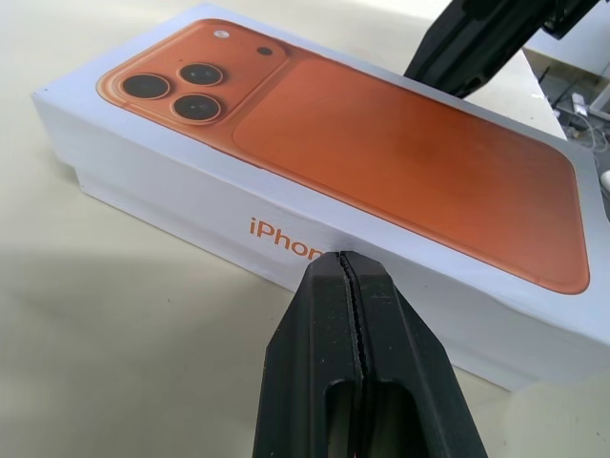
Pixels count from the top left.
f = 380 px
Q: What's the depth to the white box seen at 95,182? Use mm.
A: 135
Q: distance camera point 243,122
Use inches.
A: 4.6
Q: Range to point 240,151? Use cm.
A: 10.8
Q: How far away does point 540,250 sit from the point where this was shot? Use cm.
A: 10.1
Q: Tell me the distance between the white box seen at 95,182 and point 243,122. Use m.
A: 0.061
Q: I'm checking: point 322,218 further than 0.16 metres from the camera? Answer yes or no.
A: no
